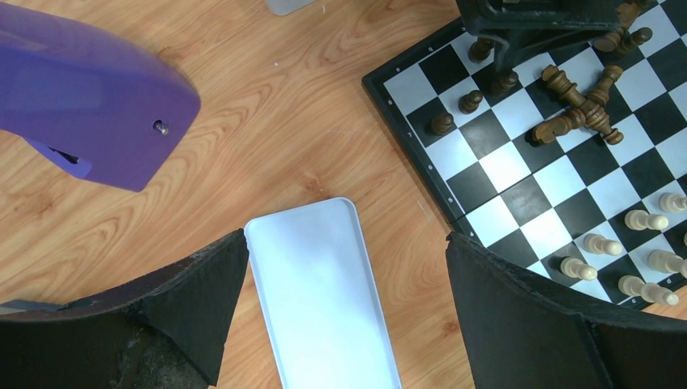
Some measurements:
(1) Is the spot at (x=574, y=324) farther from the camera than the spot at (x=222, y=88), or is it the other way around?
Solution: When the spot at (x=574, y=324) and the spot at (x=222, y=88) are compared by camera distance, the farther is the spot at (x=222, y=88).
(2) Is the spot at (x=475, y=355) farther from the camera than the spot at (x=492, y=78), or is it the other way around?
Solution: When the spot at (x=475, y=355) and the spot at (x=492, y=78) are compared by camera distance, the farther is the spot at (x=492, y=78).
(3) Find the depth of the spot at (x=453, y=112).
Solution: The z-distance from the camera to the spot at (x=453, y=112) is 28.9 cm.
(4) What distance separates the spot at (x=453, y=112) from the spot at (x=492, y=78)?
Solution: Going straight from the spot at (x=453, y=112) to the spot at (x=492, y=78) covers 4.3 cm.
